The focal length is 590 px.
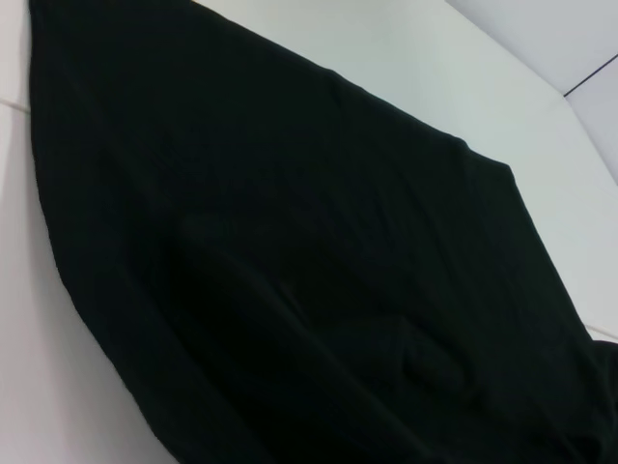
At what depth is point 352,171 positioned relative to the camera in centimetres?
45.4

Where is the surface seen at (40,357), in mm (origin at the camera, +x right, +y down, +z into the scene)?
(-100, 47, 228)

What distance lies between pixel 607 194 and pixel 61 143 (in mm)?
887

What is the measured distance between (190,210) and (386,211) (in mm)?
188

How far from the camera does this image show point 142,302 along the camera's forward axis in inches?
10.39

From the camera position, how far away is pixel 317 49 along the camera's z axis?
539 mm

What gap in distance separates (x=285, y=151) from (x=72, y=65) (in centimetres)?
14.6

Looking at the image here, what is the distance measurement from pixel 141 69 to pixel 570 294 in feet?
1.575

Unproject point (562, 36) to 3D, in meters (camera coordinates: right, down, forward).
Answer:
(0.452, -0.347, 1.032)

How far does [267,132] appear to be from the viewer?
40.7 centimetres

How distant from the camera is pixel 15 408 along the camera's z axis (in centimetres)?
21.2

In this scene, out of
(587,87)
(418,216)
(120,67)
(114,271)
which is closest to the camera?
(114,271)

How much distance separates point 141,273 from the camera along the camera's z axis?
0.274 m

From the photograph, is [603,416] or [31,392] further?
[603,416]

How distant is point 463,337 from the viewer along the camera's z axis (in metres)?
0.428

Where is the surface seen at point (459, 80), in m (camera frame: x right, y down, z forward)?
(0.201, -0.200, 0.761)

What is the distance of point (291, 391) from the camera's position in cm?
28.6

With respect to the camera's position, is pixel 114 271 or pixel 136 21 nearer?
pixel 114 271

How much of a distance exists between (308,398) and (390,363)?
87 mm

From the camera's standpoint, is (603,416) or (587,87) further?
(587,87)

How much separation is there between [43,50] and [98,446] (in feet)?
0.682

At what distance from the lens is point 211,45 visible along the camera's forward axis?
0.420 meters

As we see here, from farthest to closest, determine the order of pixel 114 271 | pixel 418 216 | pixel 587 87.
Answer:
pixel 587 87, pixel 418 216, pixel 114 271
